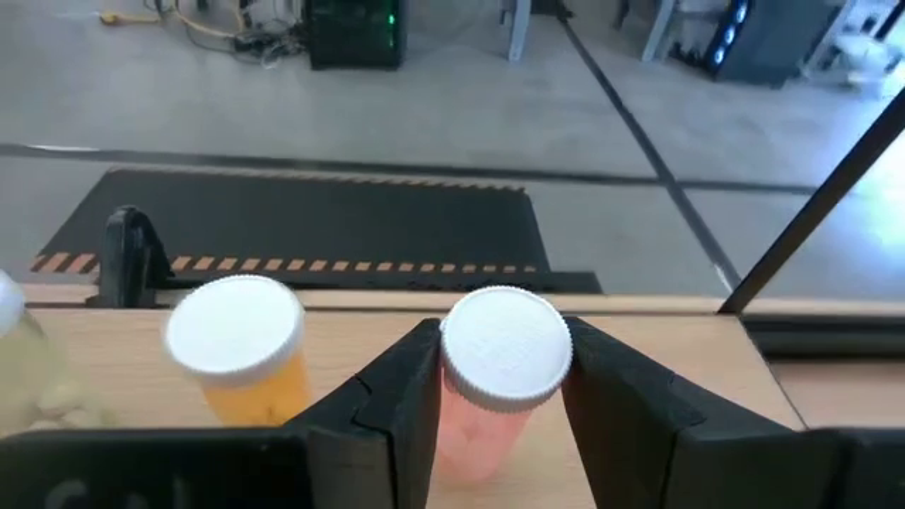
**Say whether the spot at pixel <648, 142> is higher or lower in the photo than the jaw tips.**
Higher

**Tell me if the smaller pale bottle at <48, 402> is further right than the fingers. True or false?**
False

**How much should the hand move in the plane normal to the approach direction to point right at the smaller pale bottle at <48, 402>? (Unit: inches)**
Left 4.8 in, down 1.0 in

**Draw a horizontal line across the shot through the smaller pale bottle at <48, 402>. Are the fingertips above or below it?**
Above

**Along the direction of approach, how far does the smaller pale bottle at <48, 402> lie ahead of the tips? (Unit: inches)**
0.3 in

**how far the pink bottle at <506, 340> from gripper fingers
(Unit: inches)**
0.7 in

